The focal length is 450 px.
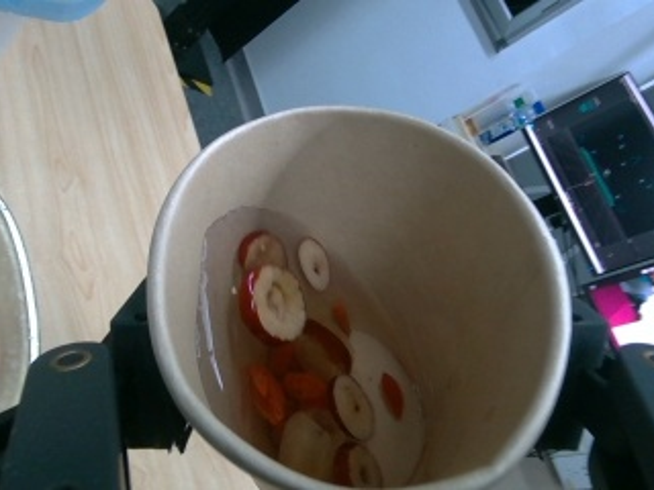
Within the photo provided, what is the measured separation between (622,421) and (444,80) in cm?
148.0

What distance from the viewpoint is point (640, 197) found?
1526 mm

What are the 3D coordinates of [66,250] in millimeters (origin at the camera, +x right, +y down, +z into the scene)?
(-215, 4, 351)

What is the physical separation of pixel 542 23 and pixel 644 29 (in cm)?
28.4

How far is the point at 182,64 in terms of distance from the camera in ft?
5.210

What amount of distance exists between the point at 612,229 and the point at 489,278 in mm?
1748

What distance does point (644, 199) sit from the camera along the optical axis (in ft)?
4.986

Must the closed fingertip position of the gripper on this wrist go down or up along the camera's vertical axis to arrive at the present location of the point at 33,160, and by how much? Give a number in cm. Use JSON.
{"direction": "up", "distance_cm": 7.8}

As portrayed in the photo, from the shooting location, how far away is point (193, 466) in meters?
0.368

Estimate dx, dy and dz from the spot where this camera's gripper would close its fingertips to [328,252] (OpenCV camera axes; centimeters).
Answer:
(-0.1, -0.4, 1.3)

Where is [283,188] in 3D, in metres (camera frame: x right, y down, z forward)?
(-0.011, -0.013, 0.105)

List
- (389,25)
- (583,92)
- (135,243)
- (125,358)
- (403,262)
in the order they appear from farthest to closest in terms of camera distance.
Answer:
(583,92), (389,25), (135,243), (403,262), (125,358)

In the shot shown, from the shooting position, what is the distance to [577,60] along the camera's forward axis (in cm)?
131.9

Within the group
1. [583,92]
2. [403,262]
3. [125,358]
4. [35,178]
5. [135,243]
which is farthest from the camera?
[583,92]

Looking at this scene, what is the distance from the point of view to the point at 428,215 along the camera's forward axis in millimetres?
102

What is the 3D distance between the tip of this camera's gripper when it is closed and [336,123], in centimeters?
3.7

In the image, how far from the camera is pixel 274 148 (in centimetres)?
9.4

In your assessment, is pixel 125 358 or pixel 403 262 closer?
pixel 125 358

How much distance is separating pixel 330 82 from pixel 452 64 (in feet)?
1.445

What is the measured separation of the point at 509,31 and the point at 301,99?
2.415 feet

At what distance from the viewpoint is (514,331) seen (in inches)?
3.25

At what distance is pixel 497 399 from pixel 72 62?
50.5 centimetres

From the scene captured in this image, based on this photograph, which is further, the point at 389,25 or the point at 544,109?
the point at 544,109

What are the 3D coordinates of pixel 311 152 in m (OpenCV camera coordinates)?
(-0.004, -0.021, 0.099)

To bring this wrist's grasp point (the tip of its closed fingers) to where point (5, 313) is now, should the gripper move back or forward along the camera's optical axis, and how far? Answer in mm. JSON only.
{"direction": "forward", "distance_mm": 85}

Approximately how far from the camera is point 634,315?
1516mm

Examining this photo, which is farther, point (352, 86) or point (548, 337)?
point (352, 86)
